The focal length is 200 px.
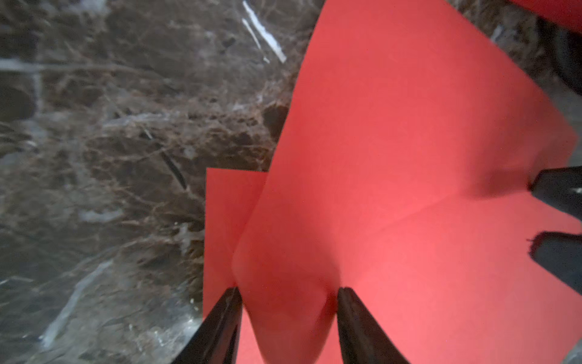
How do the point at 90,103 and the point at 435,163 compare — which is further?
the point at 435,163

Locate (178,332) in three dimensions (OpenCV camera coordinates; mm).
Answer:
(-50, 64, 93)

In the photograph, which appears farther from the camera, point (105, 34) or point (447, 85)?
point (447, 85)

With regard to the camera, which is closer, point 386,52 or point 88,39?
point 88,39

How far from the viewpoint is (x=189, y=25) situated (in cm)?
7.9

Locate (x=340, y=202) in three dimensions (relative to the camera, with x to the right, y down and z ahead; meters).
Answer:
(0.025, 0.009, 0.099)

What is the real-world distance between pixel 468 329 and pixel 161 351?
163mm

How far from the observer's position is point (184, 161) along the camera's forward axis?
0.277 feet

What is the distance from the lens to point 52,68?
0.071m

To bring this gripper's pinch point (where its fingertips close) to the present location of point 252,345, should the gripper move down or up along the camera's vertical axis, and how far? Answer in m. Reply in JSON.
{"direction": "down", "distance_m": 0.022}

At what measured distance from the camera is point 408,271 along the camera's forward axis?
4.21 inches

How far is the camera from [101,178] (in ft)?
0.257

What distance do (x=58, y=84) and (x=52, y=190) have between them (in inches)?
1.42

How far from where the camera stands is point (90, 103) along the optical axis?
75mm

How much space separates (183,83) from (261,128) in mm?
34

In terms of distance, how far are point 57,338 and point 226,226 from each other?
3.06 inches

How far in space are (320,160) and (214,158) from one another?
0.047 metres

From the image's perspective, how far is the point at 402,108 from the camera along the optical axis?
99 mm

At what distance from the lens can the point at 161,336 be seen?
0.299 ft

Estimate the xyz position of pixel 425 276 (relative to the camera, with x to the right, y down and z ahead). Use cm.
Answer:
(7.3, 4.7, 10.9)

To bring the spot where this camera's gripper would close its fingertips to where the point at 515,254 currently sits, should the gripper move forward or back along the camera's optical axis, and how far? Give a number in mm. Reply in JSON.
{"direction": "forward", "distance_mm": 22}

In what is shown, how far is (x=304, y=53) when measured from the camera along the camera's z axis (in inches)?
3.53

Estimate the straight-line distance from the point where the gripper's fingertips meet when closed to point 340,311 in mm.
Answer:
23

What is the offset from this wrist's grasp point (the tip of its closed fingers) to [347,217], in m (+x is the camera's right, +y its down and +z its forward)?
(0.029, -0.034, 0.005)
